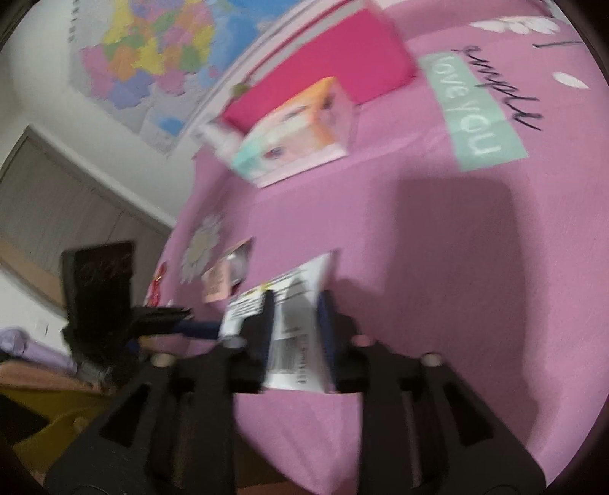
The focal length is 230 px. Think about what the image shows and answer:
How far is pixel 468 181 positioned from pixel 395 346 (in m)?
0.098

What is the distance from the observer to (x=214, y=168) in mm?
595

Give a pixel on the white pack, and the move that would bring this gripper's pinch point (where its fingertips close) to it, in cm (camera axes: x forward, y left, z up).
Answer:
[295, 324], offset (-1.0, 0.1, -0.9)

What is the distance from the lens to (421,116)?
0.152 m

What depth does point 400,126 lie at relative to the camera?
0.542ft

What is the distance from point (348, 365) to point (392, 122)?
19.2 cm

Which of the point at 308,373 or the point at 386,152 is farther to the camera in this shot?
the point at 386,152

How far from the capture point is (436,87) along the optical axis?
15.1 cm

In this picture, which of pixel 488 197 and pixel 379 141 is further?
pixel 379 141

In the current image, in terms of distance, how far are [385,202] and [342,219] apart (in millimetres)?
34

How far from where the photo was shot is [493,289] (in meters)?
0.074

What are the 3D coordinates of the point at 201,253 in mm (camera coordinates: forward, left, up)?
(343, 146, -22)

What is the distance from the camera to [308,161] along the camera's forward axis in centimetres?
21.6

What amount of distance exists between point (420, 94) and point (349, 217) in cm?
14.2

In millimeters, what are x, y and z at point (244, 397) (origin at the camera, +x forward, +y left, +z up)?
(144, 38, -119)

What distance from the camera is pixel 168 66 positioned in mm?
421

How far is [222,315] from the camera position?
216 millimetres

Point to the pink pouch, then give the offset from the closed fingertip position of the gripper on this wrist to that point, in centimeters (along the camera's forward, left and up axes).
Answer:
[225,278], offset (8.7, 6.8, -0.1)
